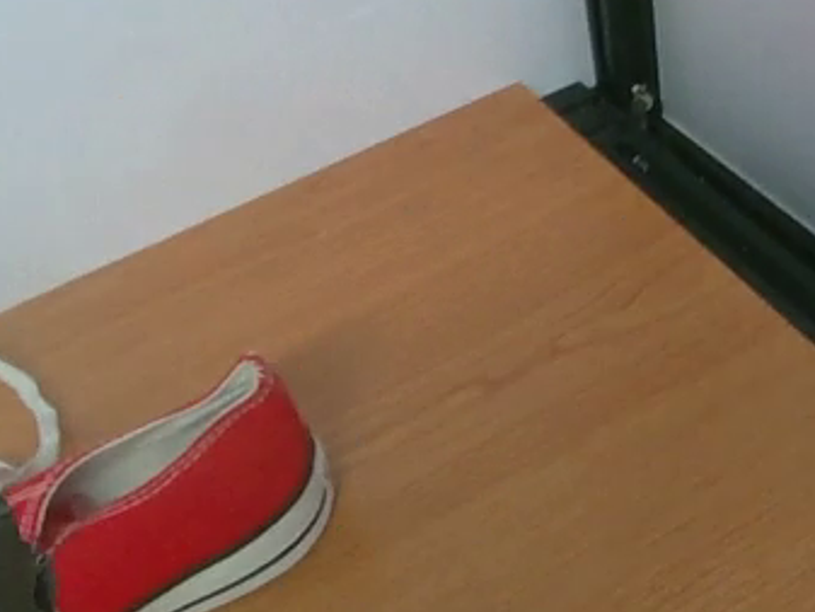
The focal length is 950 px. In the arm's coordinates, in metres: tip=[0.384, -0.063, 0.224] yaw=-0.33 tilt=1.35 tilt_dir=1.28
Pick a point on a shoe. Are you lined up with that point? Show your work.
Shoe: at (158, 528)
Spot straight below the gripper: below the picture
Offset right in the picture ~ -0.140 m
Offset up in the picture ~ 0.123 m
Picture right, in the arm's axes = (cos(yaw), sin(yaw)) = (cos(-0.33), sin(-0.33)) = (0.946, -0.324)
Picture up, in the arm's axes = (-sin(yaw), cos(yaw)) = (0.324, 0.946)
Move = offset right * picture right + offset up * picture up = -0.140 * (0.946, -0.324) + 0.123 * (0.324, 0.946) = (-0.093, 0.162) m
Goal = tip + move = (0.384, -0.063) + (-0.093, 0.162) = (0.291, 0.099) m
Distance to move = sqrt((-0.093)**2 + 0.162**2) = 0.187 m
Lined up (within 0.02 m)? 0.187 >= 0.02, so no
